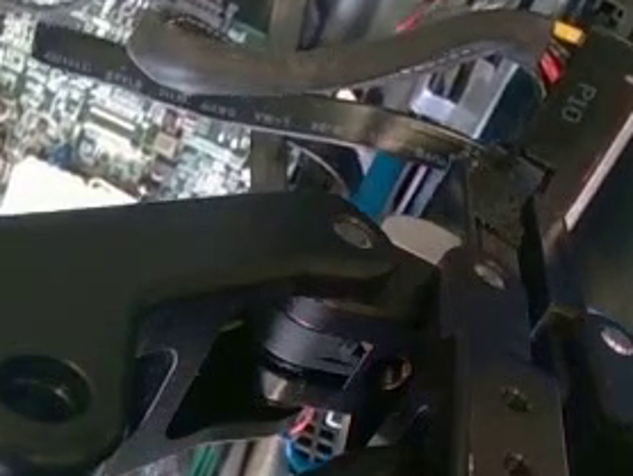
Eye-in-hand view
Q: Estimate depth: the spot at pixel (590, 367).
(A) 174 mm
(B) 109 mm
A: (B) 109 mm
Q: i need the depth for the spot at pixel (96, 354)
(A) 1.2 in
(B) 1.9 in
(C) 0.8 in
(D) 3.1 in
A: (D) 3.1 in
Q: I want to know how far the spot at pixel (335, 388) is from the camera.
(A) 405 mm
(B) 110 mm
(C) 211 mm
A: (B) 110 mm
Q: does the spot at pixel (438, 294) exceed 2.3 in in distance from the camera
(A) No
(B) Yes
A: (B) Yes
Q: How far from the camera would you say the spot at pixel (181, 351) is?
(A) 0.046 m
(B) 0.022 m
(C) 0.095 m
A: (C) 0.095 m
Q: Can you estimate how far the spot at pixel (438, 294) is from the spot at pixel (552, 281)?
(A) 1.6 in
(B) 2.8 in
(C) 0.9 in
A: (C) 0.9 in
